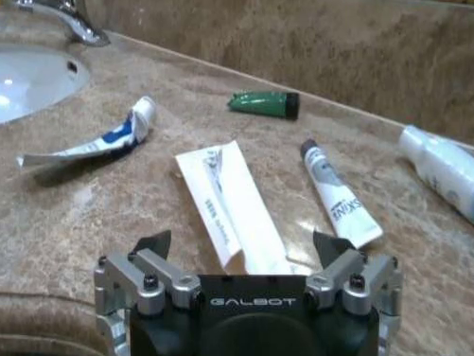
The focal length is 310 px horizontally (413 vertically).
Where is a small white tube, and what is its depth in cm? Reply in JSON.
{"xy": [337, 203], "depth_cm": 28.1}
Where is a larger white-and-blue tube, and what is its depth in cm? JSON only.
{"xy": [469, 191], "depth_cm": 27.2}
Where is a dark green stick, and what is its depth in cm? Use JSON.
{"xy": [263, 104], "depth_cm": 43.1}
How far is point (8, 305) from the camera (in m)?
0.220
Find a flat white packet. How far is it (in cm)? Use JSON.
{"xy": [229, 206], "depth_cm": 27.3}
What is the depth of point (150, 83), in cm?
52.1
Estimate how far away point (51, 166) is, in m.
0.339
